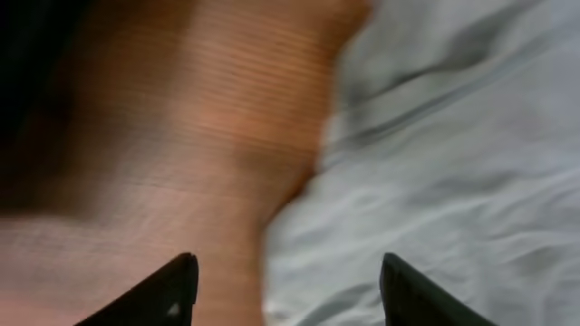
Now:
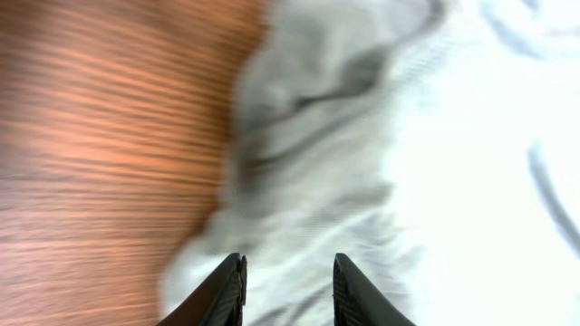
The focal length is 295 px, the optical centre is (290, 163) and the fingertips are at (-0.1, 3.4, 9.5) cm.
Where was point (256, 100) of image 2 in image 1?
[358, 75]
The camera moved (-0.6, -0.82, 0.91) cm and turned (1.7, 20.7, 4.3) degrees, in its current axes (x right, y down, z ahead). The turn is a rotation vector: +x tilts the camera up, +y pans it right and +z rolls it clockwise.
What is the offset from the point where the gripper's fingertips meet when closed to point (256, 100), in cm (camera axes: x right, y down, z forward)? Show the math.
In image 1: (358, 75)
Lens distortion: small
Corrected for the turn = (358, 75) rotated by (-1.7, -20.7, -4.3) degrees = (244, 85)
Parallax in y = 85 − 100 = -15 px
Pixels from centre = 85 − 163 = -78 px
Depth = (focal length × move down − pixels from centre × move ahead) ÷ parallax = (295 × (-0.82) − (-78) × 0.91) ÷ (-15) = (-241.9 − (-70.98)) ÷ (-15) = -170.92 ÷ (-15) = 11.4 cm
Right of the camera = (x − centre x) × depth ÷ focal length = (256 − 290) × 11.4 ÷ 295 = -1.3 cm
Down from the camera = (y − centre y) × depth ÷ focal length = (100 − 163) × 11.4 ÷ 295 = -2.4 cm
From the fingertips = (right, down, depth) − fingertips = (-1.3, -2.4, 11.4) − (-0.1, 3.4, 9.5) = (-1.2, -5.8, 1.9) cm
Is that point where the fingertips would close? no
